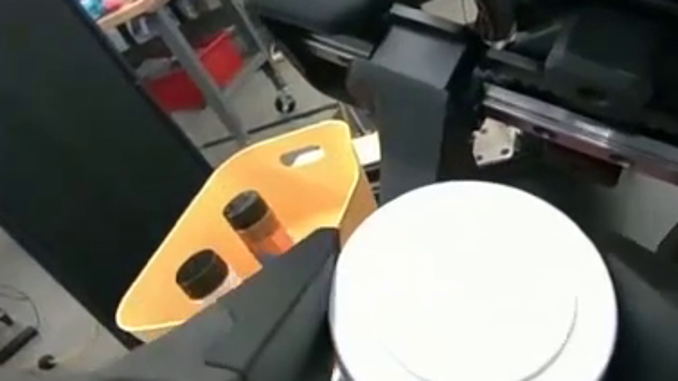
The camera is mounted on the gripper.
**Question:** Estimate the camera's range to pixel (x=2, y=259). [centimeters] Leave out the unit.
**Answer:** 392.7

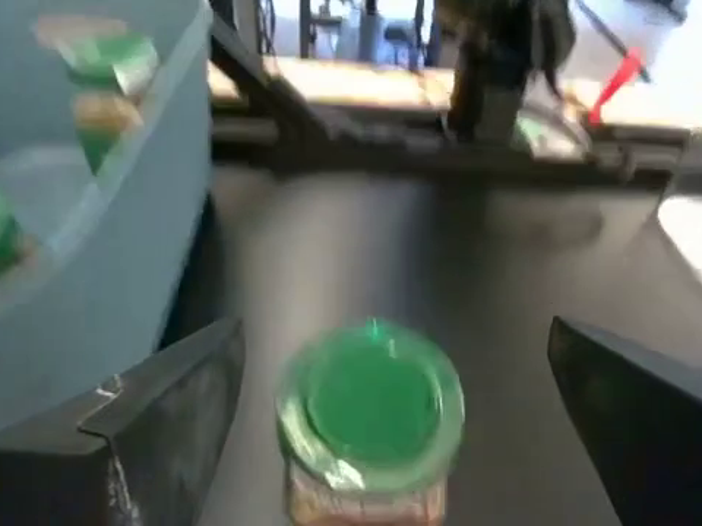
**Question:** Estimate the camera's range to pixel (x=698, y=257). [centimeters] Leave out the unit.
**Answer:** 31.0

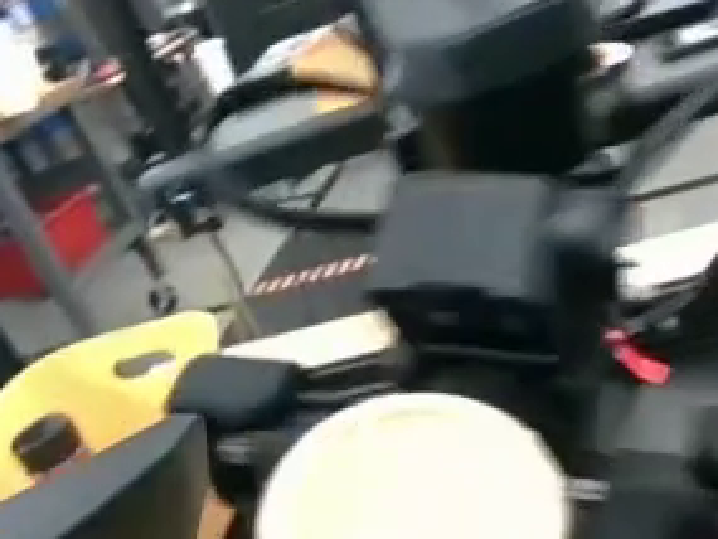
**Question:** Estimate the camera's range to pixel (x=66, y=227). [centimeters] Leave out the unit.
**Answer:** 317.2

